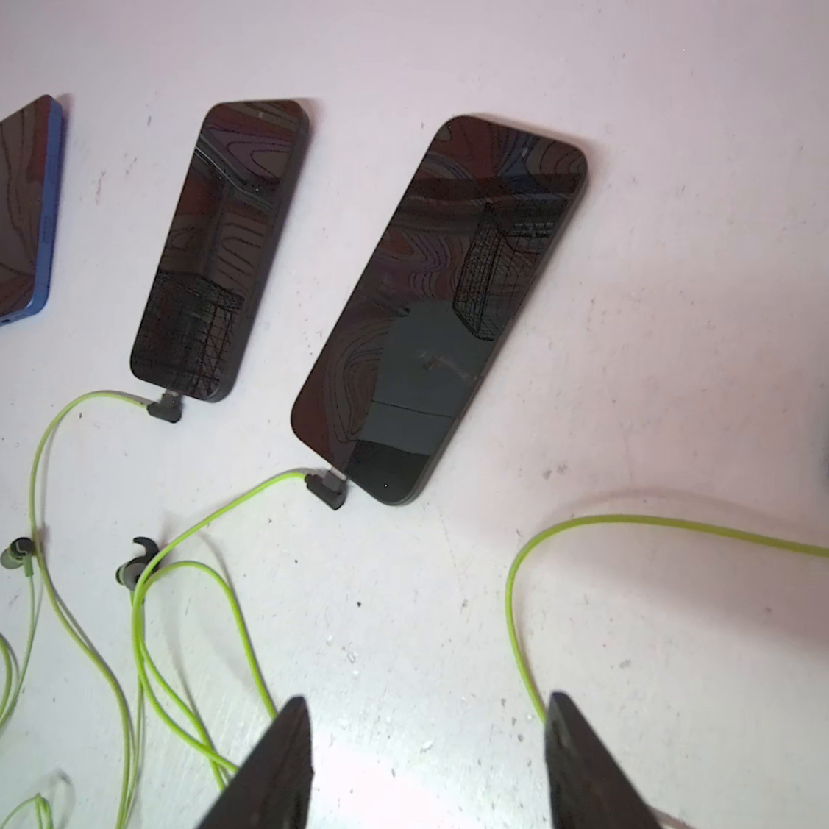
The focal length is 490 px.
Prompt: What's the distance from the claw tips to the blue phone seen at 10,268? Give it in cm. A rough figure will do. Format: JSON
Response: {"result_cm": 40}

